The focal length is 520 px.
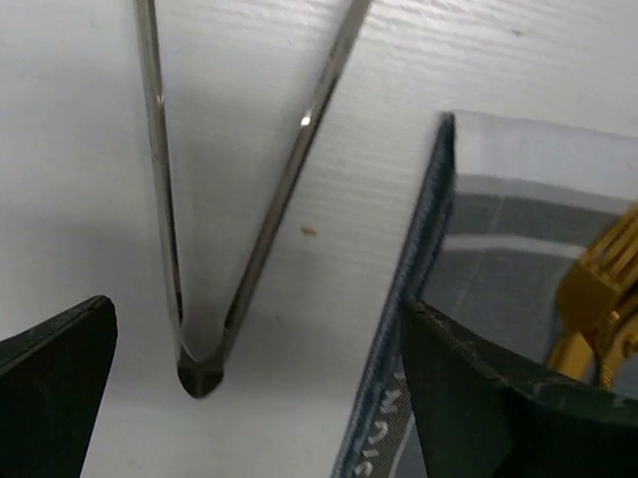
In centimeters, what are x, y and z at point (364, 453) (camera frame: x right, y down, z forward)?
(2.0, 9.5, 22.7)

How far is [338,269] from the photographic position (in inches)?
8.11

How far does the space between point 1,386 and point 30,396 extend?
0.011 m

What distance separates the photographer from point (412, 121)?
0.189 meters

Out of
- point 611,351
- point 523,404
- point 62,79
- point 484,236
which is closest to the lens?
point 523,404

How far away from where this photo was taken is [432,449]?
0.390ft

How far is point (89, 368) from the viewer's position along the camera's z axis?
0.409ft

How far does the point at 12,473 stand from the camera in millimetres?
87

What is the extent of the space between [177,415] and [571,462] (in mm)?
191

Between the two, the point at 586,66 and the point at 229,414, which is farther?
the point at 229,414

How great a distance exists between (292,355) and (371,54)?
12.2 cm

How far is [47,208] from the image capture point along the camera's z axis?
0.609 ft

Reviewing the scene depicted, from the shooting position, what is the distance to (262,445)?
232mm

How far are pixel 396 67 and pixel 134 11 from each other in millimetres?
90

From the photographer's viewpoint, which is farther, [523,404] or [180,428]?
[180,428]

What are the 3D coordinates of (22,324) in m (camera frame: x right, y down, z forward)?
(-0.122, 0.035, 0.200)

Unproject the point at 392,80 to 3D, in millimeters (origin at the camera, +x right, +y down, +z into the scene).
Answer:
(25, -55, 184)

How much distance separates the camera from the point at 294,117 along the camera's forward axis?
0.184 m

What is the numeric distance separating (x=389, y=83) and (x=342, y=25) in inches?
1.00

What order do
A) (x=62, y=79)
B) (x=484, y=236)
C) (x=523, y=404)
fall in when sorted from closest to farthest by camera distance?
1. (x=523, y=404)
2. (x=62, y=79)
3. (x=484, y=236)

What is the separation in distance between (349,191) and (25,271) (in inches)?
5.14

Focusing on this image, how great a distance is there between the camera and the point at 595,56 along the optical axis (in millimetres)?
189

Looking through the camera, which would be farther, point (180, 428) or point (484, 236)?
point (180, 428)
